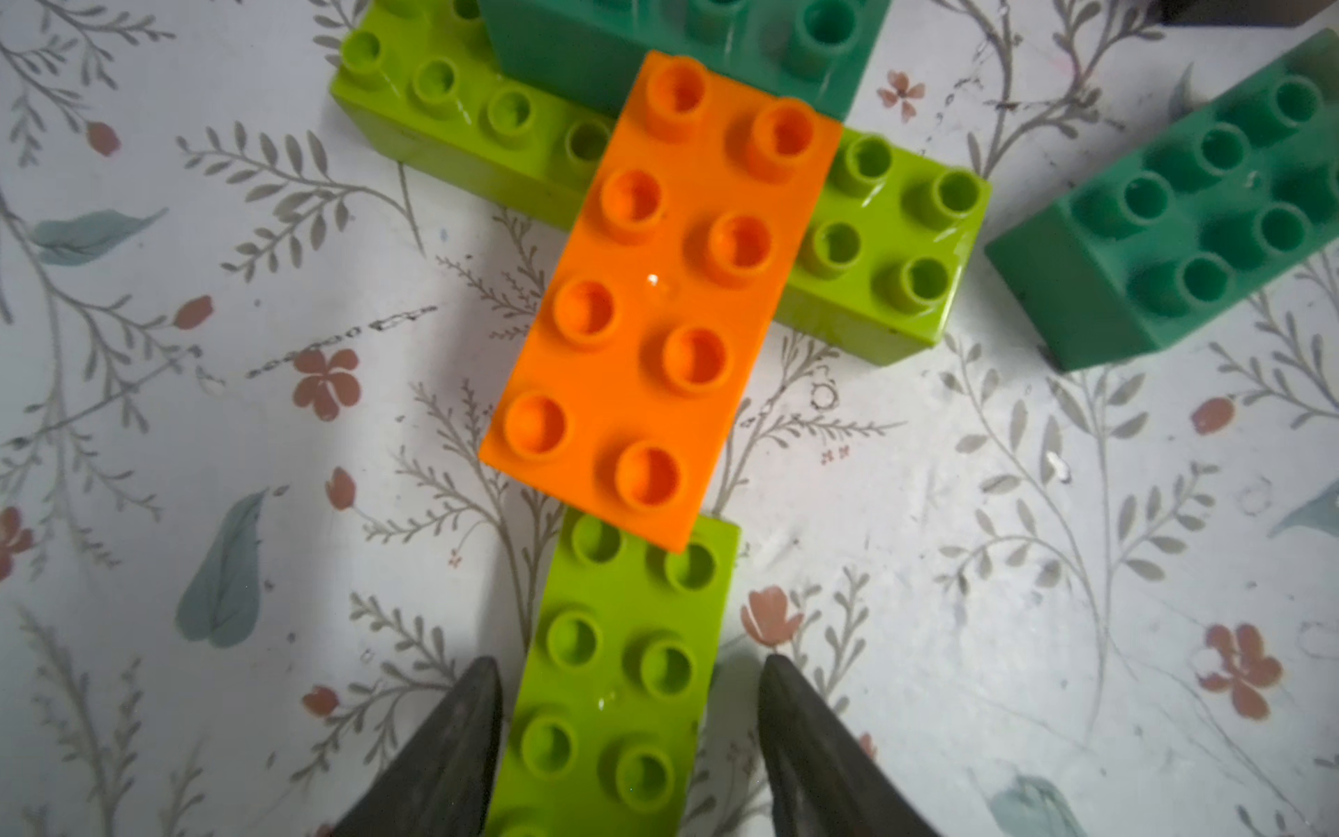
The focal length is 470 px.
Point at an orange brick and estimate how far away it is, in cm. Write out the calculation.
Location: (630, 376)
Edge pixels: (562, 255), (764, 338)
Span in the image = sqrt((764 - 562)^2 + (338 - 255)^2) = 218 px
True span ≈ 3.3 cm
Depth = focal length * true span / span in the image = 470 * 3.3 / 218 = 7.1 cm
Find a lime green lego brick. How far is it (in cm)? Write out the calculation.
Location: (611, 702)
Edge pixels: (527, 661), (705, 702)
Span in the image = sqrt((705 - 527)^2 + (702 - 661)^2) = 183 px
True span ≈ 3.1 cm
Depth = focal length * true span / span in the image = 470 * 3.1 / 183 = 8.0 cm
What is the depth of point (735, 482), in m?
0.10
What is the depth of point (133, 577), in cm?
9.8
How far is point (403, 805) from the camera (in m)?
0.06
